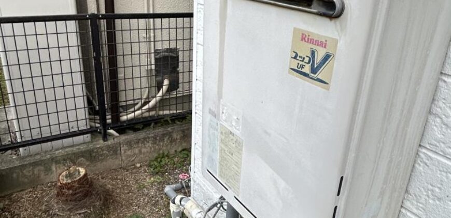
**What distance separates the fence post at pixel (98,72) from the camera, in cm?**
314.6 cm

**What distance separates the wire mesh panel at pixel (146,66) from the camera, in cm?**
350.9 cm

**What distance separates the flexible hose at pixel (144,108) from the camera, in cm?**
352.6 cm

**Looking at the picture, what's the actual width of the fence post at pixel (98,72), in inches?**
1.7 in

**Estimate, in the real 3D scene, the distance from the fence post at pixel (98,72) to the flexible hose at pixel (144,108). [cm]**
48.7 cm

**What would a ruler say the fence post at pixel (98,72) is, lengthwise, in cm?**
76.4 cm

